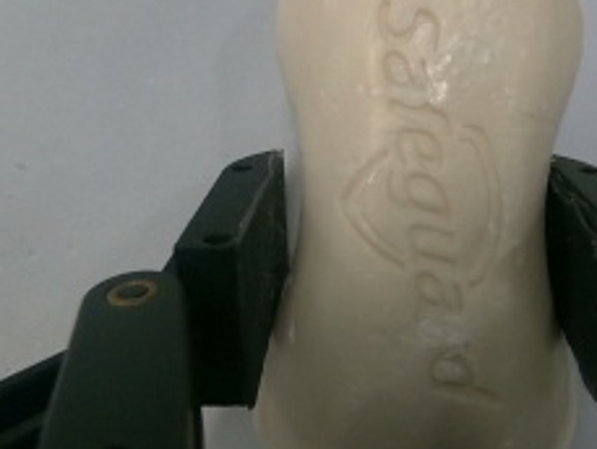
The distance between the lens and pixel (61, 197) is 5 in.
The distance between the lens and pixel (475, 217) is 3 in.
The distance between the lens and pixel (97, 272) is 5 in.
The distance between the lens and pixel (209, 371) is 3 in.
